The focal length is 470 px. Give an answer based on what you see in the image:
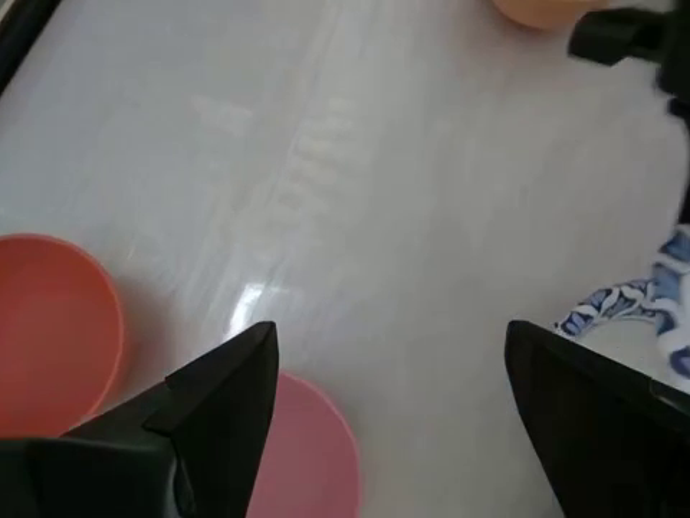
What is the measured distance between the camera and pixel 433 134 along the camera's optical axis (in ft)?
1.478

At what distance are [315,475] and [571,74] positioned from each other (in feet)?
1.500

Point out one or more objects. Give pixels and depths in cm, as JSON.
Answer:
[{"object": "pink bowl", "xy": [315, 446], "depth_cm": 34.2}]

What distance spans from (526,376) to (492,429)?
0.320 meters

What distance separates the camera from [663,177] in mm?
454

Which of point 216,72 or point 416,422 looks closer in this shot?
point 416,422

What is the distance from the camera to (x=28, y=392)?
0.354 meters

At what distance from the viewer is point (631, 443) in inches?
2.56

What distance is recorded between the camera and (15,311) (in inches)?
14.34

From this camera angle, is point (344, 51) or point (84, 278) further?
point (344, 51)

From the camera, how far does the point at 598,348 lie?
1.257ft

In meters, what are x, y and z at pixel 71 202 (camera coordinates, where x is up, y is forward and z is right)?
(0.050, 0.407, -0.239)

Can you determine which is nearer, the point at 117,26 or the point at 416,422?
the point at 416,422

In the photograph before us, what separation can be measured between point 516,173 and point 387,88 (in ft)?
0.495

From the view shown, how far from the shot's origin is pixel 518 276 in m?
0.418

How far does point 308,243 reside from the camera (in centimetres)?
41.2

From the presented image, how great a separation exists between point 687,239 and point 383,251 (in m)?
0.224

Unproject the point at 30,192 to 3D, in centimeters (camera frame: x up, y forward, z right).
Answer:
(5.8, 40.6, -27.4)
